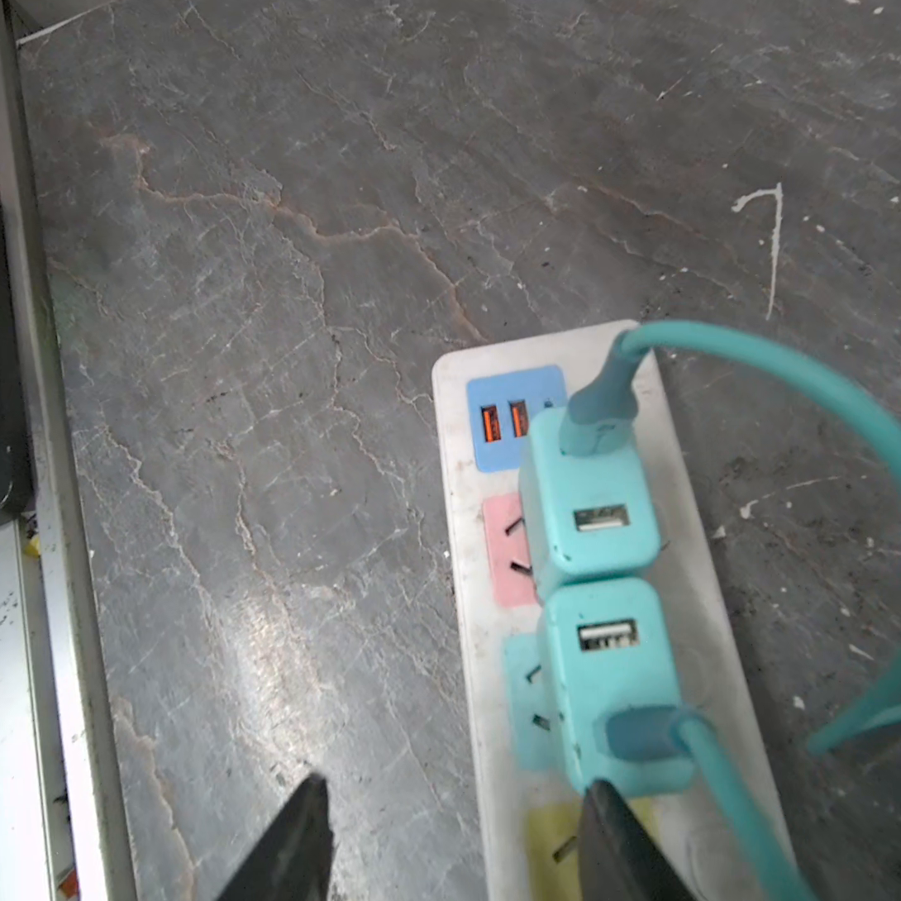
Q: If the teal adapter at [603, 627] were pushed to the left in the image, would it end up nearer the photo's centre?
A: Yes.
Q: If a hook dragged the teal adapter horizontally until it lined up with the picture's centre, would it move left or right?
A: Left.
